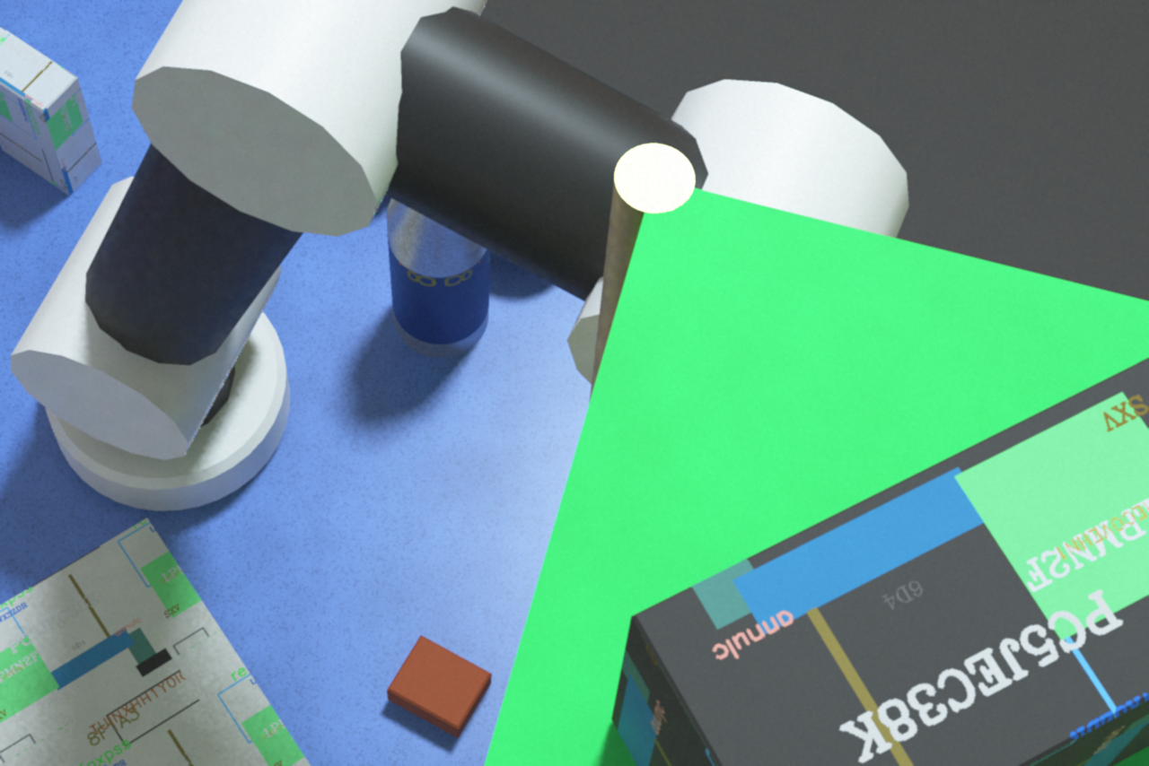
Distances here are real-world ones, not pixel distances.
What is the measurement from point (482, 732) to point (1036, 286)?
0.54m

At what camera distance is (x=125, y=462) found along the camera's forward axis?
106.0 centimetres

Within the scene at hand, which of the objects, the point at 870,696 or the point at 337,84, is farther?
the point at 337,84

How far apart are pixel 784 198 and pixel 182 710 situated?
1.437ft

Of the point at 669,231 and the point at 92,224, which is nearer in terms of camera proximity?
the point at 669,231

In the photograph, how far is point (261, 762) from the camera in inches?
39.89

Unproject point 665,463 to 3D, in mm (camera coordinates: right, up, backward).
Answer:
(22, -19, -537)

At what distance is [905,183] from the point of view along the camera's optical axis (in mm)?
766

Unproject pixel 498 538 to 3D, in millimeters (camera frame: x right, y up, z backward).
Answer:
(-37, -76, -1088)

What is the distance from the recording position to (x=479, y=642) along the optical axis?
1.06 meters

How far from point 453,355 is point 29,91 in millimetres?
246

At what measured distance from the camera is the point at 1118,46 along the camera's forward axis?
224.0cm

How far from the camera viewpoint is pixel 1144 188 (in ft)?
7.12

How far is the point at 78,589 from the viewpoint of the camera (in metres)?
1.04

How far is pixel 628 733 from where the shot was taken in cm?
49.7

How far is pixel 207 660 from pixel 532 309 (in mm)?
249
